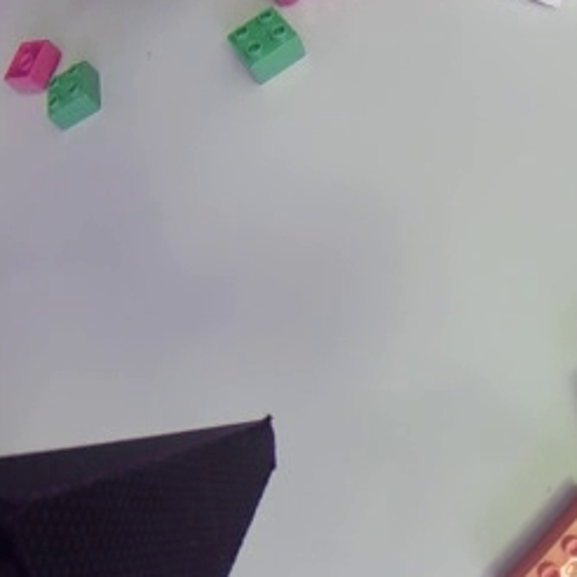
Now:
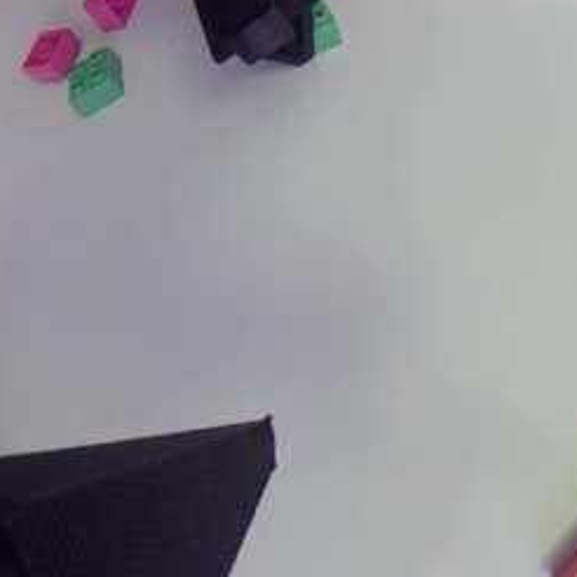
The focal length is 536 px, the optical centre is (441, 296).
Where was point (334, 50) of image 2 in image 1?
[300, 64]
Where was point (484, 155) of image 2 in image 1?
[441, 180]
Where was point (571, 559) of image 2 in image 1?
[514, 568]
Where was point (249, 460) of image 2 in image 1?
on the gripper
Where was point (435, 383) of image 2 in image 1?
[386, 401]
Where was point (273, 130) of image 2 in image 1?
[240, 149]
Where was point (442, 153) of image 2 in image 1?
[400, 177]
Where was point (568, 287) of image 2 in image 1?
[518, 311]
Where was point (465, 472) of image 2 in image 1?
[414, 485]
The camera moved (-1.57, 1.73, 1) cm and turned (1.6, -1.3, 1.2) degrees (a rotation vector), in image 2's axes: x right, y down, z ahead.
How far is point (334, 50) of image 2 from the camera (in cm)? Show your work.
Same point in image 1: (300, 64)
Lens distortion: too large to triangulate
Depth by eye ≈ 26.4 cm
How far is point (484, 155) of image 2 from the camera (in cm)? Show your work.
Same point in image 1: (441, 180)
Lens distortion: small
With the camera's turn undone = (441, 180) rotated by (-1.6, 1.3, -1.2) degrees = (451, 195)
Parallax in y = 195 − 155 = 40 px
Pixels from centre = 195 − 296 = -101 px
Depth = (focal length × move down − pixels from centre × move ahead) / parallax = (536 × 1.73 − (-101) × 1) / 40 = (927.28 − (-101)) / 40 = 1028.28 / 40 = 25.7 cm
